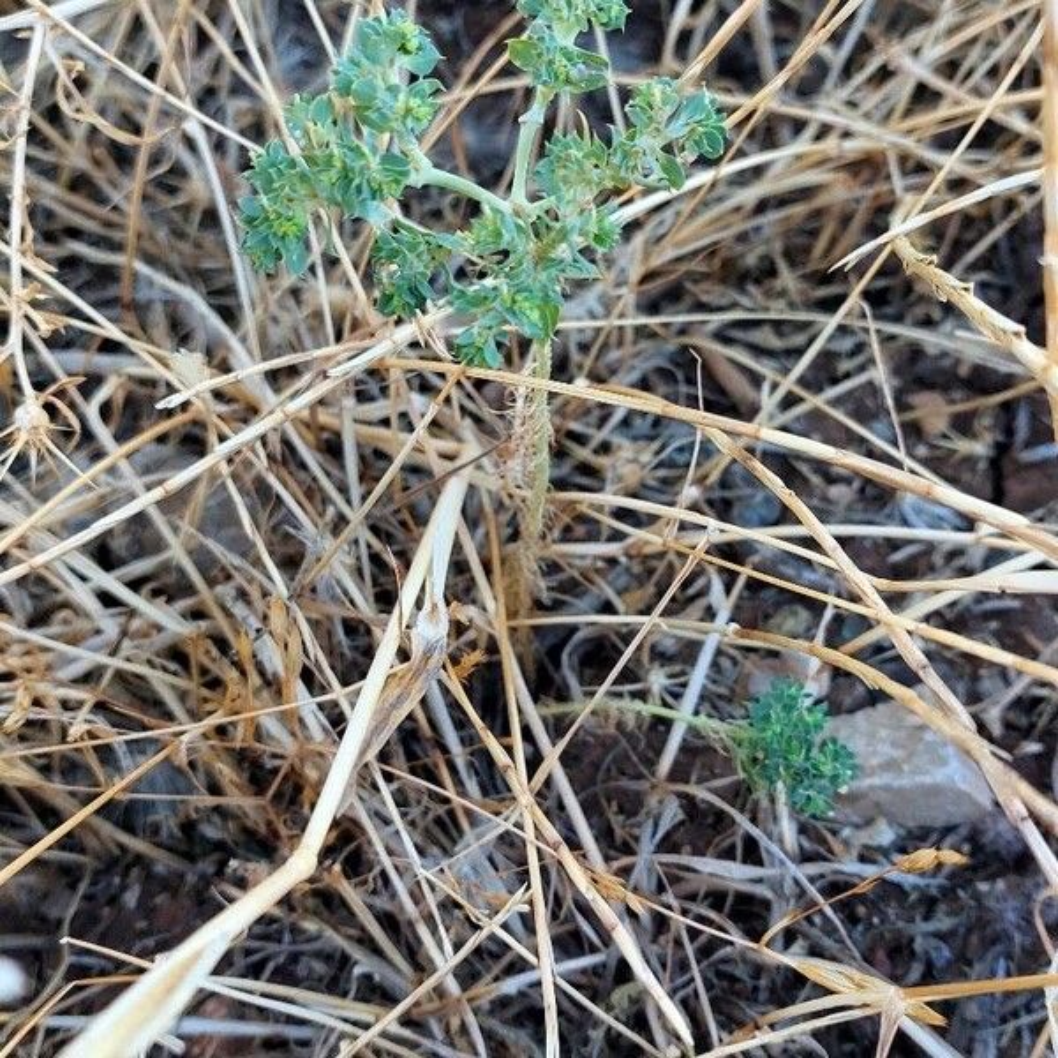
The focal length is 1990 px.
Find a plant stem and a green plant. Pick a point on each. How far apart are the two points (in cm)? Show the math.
Plant stem: at (538, 452), depth ≈ 39.6 cm
Green plant: at (774, 745), depth ≈ 39.7 cm
Difference across the image ≈ 7.5 cm
Depth difference = 39.7 - 39.6 = 0.1 cm
Distance = sqrt(difference across the image^2 + depth difference^2) = sqrt(7.5^2 + 0.1^2) = 7.5 cm
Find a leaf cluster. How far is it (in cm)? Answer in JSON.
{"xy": [344, 143], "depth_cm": 34.1}
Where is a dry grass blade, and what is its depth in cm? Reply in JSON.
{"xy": [300, 866], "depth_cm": 32.0}
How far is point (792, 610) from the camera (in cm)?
46.5
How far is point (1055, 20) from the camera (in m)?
0.321
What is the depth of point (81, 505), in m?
0.445
